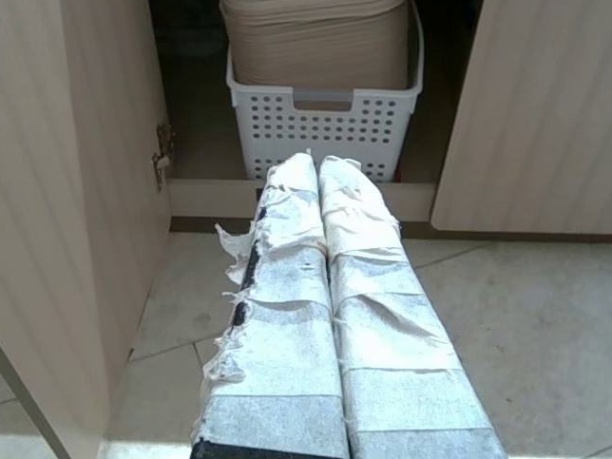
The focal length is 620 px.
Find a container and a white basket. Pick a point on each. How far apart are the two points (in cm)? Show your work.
Container: at (313, 5), depth ~ 75.0 cm
White basket: at (346, 124), depth ~ 85.0 cm
Offset across the image ~ 14.0 cm
Depth offset = 85.0 - 75.0 = 10.0 cm
Distance = sqrt(offset across the image**2 + depth offset**2) = sqrt(14.0**2 + 10.0**2) = 17.2 cm
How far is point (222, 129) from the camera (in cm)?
104.3
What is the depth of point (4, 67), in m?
0.444
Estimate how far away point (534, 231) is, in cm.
93.1
